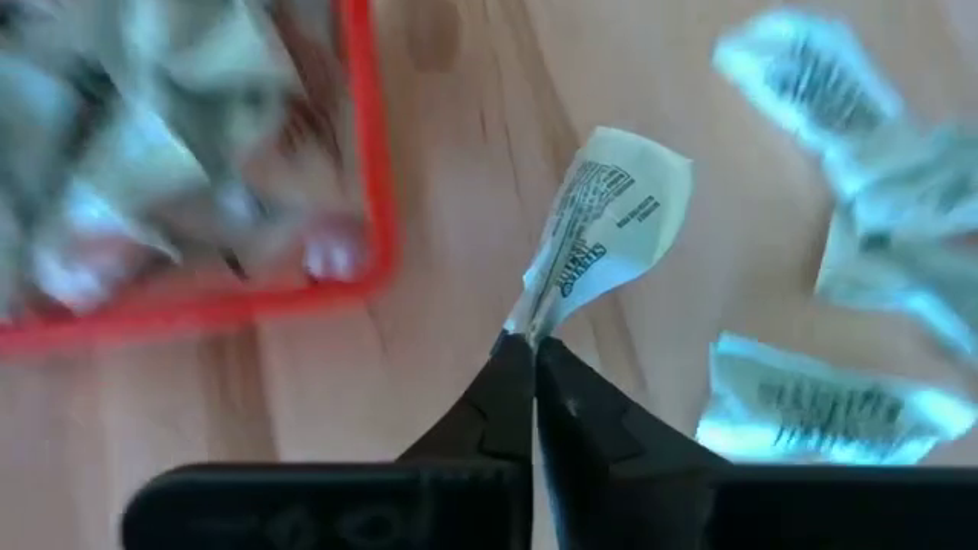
Input: side-to-side offset of the red basket at column 303, row 298 from fingertips
Measure in inches. Number only. Use signs: + is left.
Output: +2.3
Input: Determine the axial distance between the fingertips and the red basket at column 303, row 298. Measure in inches. Number only.
Output: 0.9
Input: Please report the up or down distance, in the wrist camera image, between the gripper's pointing line and the red basket at column 303, row 298. Measure in inches. Number only. Count up as positive.
Output: +0.3
